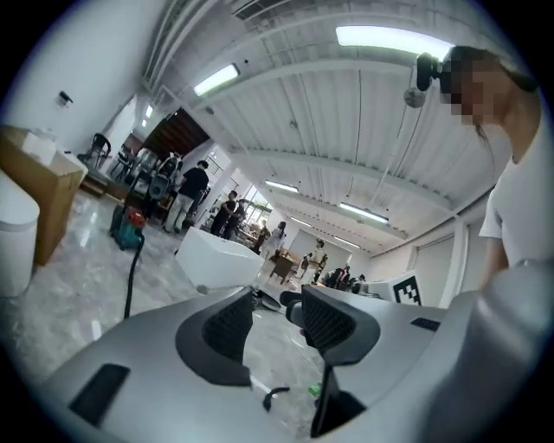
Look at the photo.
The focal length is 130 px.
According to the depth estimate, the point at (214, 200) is 3.94 m from the camera.
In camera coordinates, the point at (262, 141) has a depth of 2.85 m.
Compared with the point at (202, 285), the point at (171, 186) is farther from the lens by 0.97 m.
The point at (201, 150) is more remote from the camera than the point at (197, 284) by 2.09 m.
